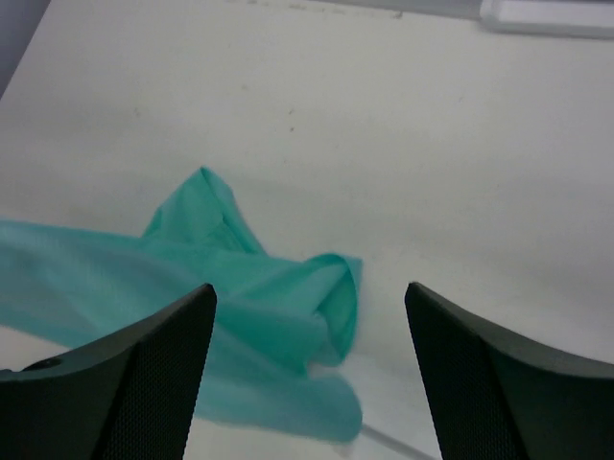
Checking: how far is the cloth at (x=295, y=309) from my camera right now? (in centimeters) about 44.1 centimeters
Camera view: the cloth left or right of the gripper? left
